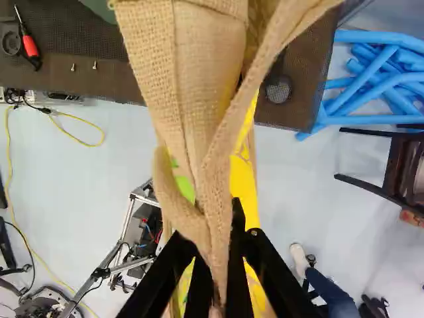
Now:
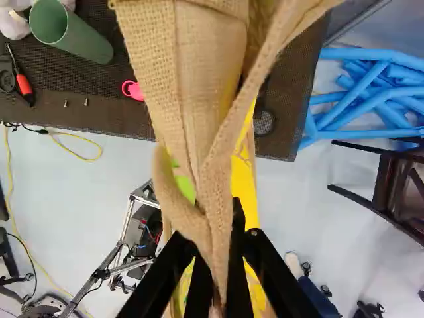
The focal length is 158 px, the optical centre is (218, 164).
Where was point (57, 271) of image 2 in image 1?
[56, 263]
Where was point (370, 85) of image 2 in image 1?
[379, 70]
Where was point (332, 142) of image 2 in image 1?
[340, 129]
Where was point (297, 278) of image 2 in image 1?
[303, 271]
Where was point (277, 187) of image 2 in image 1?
[283, 176]
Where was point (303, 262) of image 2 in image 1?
[308, 253]
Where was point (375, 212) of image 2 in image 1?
[386, 197]
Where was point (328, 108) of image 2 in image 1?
[336, 94]
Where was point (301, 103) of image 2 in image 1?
[320, 69]
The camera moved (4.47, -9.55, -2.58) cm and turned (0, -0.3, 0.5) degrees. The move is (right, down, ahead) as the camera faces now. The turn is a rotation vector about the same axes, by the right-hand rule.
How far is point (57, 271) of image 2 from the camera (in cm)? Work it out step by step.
In image 1: (56, 263)
Lens distortion: too large to triangulate
Depth: about 145.1 cm
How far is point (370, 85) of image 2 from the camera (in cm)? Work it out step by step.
In image 1: (379, 70)
Lens distortion: too large to triangulate
Depth: about 98.9 cm
